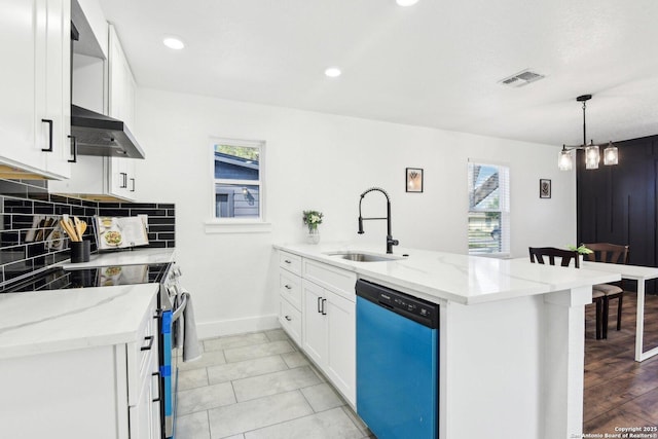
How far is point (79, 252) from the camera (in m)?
2.10
